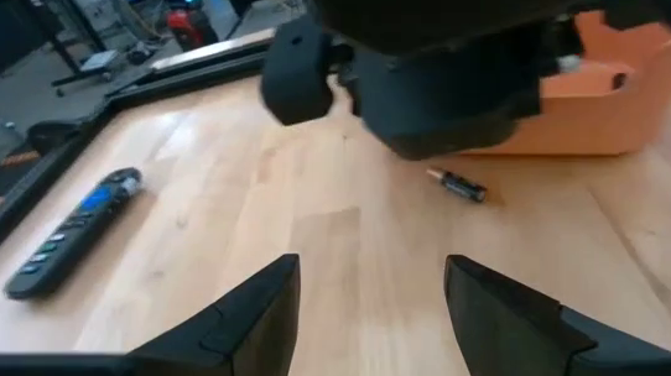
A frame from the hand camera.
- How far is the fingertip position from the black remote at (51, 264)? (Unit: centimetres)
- 29.2 cm.
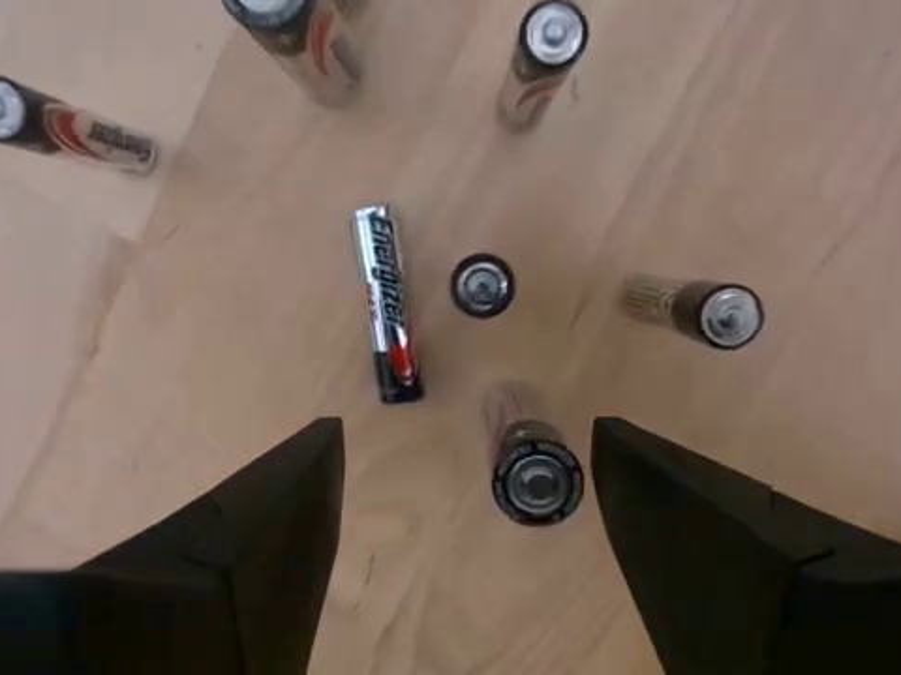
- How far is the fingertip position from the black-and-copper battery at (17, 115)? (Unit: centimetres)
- 9.3 cm.
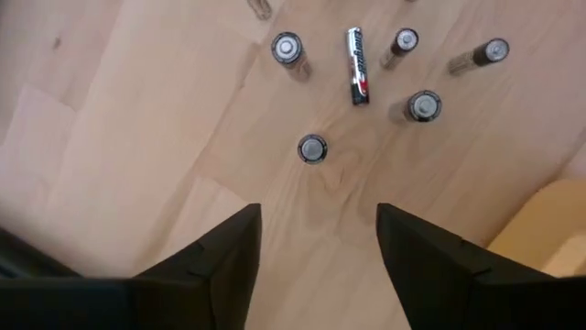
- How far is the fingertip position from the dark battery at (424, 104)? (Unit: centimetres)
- 6.8 cm.
